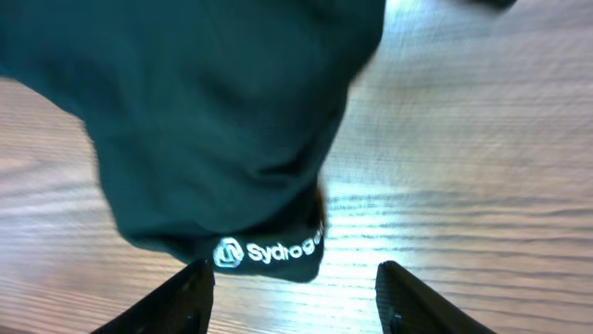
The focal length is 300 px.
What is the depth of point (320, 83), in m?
0.149
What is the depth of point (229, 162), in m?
0.165
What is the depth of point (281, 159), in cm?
15.7
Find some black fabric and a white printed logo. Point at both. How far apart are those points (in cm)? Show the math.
Black fabric: at (202, 83), depth ~ 15.9 cm
White printed logo: at (227, 253), depth ~ 17.3 cm
Difference in the image plane ~ 9.5 cm
Depth difference = 17.3 - 15.9 = 1.4 cm
Distance = sqrt(difference in the image plane**2 + depth difference**2) = sqrt(9.5**2 + 1.4**2) = 9.6 cm
